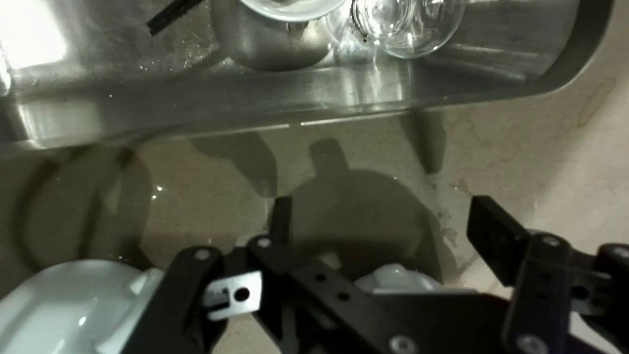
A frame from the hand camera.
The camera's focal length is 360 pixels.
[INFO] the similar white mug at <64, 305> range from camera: 0.143 m.
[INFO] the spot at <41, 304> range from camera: 0.142 m.
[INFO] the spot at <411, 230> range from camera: 0.194 m.
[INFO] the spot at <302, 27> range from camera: 0.323 m.
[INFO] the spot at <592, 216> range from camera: 0.207 m.
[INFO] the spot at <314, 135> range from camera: 0.168 m.
